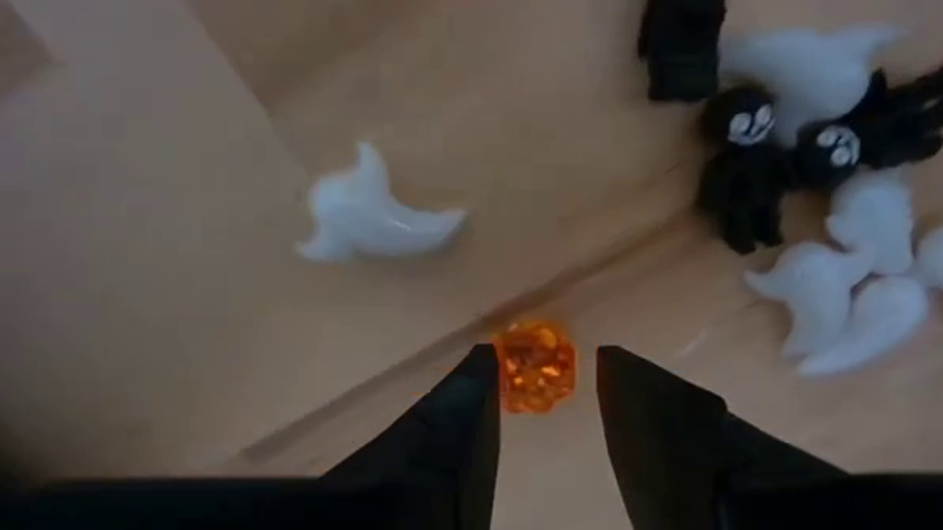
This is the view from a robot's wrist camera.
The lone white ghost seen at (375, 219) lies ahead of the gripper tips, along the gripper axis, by 1.2cm.
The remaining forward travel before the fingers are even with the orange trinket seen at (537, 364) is 1.0cm.
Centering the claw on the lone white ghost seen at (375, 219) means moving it 3.9cm to the left and 2.9cm up.
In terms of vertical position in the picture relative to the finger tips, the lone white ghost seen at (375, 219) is further up.
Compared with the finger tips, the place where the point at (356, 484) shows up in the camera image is lower.
